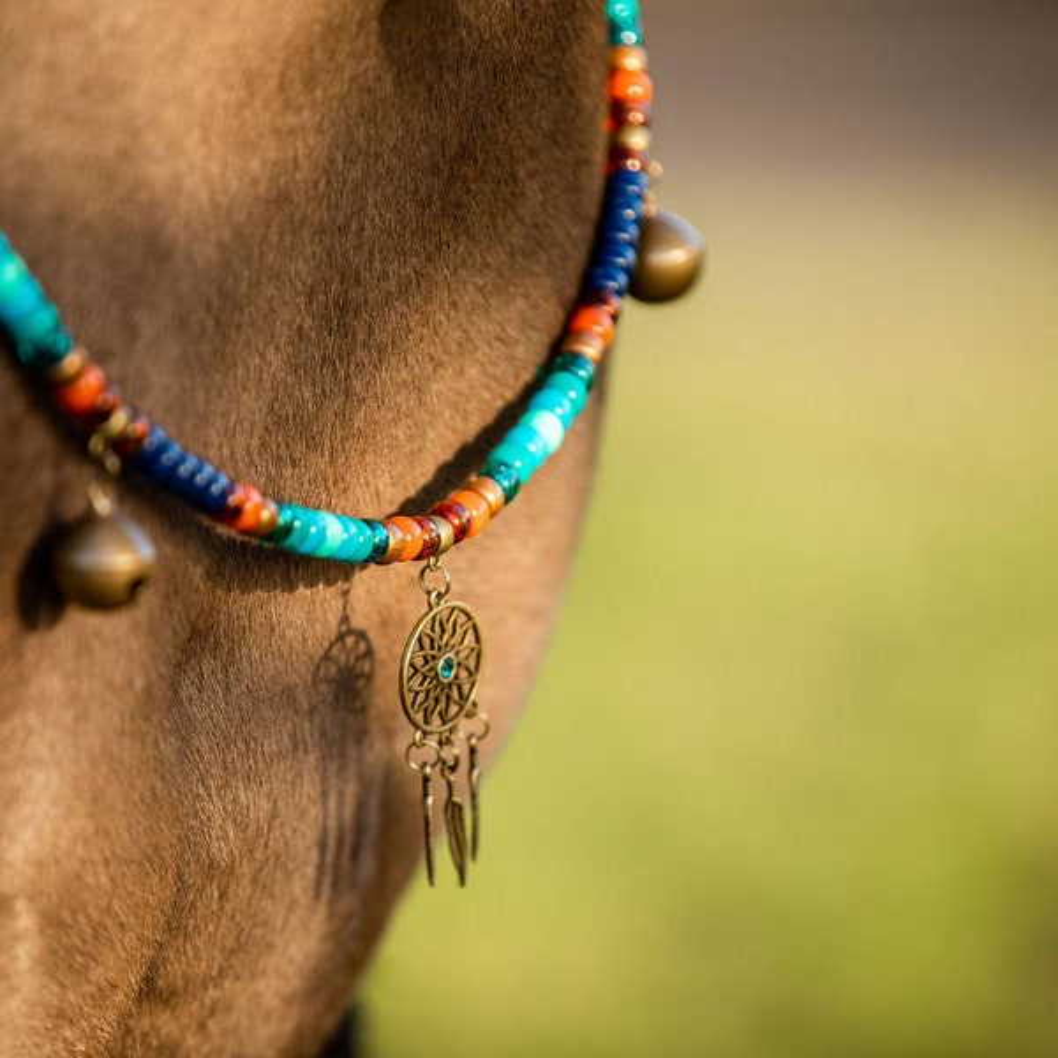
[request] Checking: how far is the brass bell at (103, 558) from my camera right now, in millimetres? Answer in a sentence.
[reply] Looking through the camera, the brass bell at (103, 558) is about 410 millimetres away.
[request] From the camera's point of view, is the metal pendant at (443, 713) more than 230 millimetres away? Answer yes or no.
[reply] Yes
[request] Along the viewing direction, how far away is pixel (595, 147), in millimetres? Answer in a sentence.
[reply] The camera sees pixel (595, 147) at a depth of 550 millimetres.
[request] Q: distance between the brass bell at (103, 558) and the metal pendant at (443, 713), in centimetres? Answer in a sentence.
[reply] The vector from the brass bell at (103, 558) to the metal pendant at (443, 713) has a length of 13.5 centimetres.
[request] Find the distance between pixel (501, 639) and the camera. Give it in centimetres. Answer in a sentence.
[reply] In camera coordinates, pixel (501, 639) has a depth of 58.0 centimetres.
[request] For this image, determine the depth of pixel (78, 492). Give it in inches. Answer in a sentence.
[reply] From where the picture was taken, pixel (78, 492) is about 16.8 inches away.
